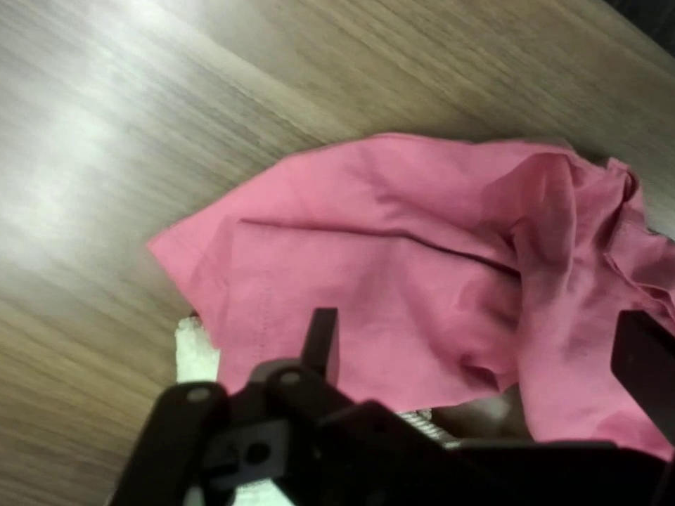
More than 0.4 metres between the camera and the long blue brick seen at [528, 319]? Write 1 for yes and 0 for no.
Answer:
I'd need a view that shows the long blue brick, and this one doesn't.
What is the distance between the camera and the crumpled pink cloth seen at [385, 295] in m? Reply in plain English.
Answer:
It's roughly 0.223 metres from the lens.
